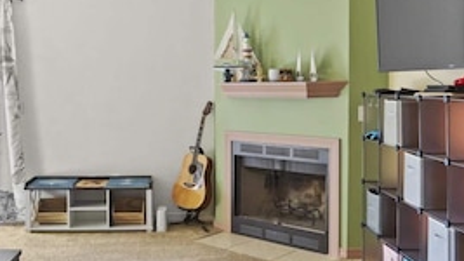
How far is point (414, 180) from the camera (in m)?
3.154
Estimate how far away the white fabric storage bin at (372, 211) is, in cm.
372.1
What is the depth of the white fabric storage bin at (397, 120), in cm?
329.5
